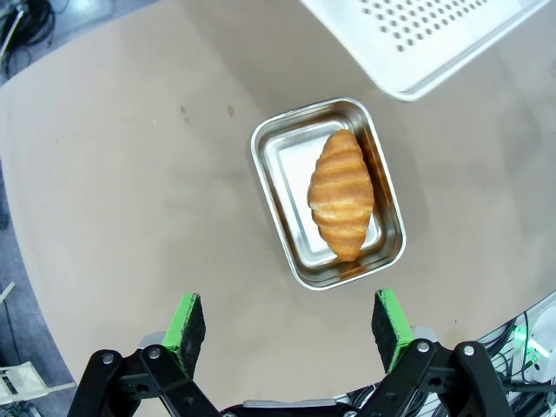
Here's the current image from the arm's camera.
### How far is the counter near [130, 217] from me, looking through this camera? (in cm) No need to be exact. Just the number.
36

### How far is point [286, 351] from me, looking through this camera? (in cm) No need to be exact. Just the number.
39

### How far is point [90, 254] from me, looking through this camera? (in cm) No need to be exact. Just the number.
37

### How far is point [119, 153] from me, looking through this camera? (in cm) No need to be exact. Just the number.
35

